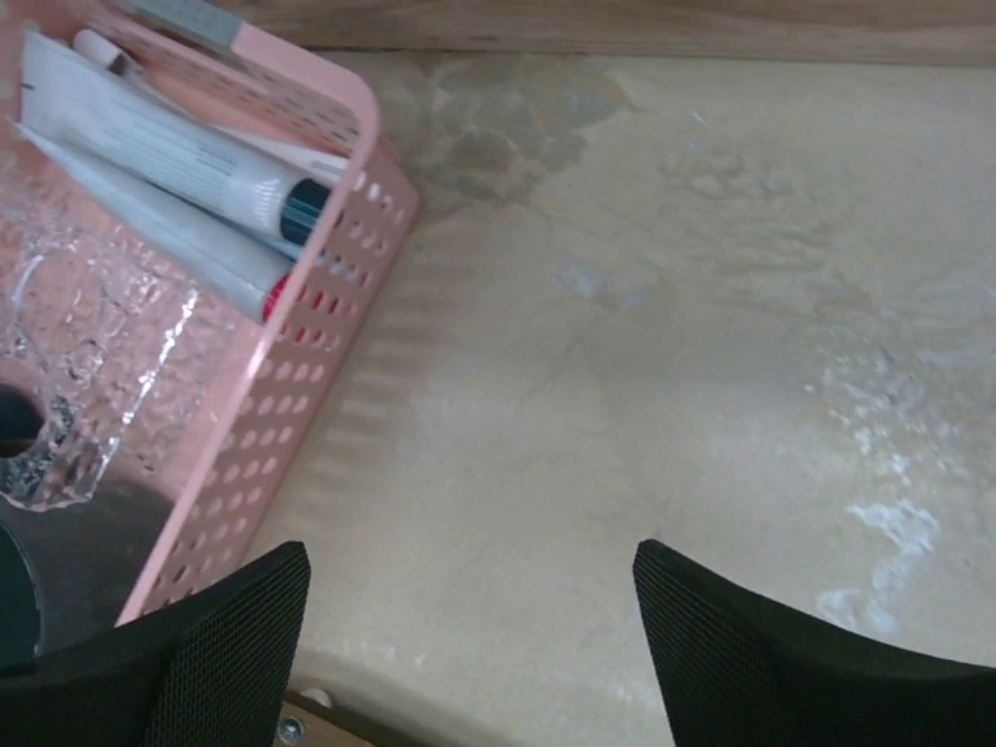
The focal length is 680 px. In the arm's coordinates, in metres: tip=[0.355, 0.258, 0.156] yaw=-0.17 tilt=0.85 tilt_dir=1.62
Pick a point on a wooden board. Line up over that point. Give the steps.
Wooden board: pixel (953, 31)
Spot straight below the gripper: (552, 496)
Error right in the picture ~ 0.156 m
Error up in the picture ~ 0.175 m
Picture right, in the arm's axes = (cos(yaw), sin(yaw)) = (cos(-0.17), sin(-0.17)) = (0.986, -0.169)
Picture up, in the arm's axes = (-sin(yaw), cos(yaw)) = (0.169, 0.986)
Move = error right * picture right + error up * picture up = 0.156 * (0.986, -0.169) + 0.175 * (0.169, 0.986) = (0.183, 0.146) m
Goal = tip + move = (0.355, 0.258) + (0.183, 0.146) = (0.538, 0.404) m
Length of the move = sqrt(0.183**2 + 0.146**2) = 0.234 m
Lined up to begin with (within 0.02 m)? 0.234 >= 0.02, so no
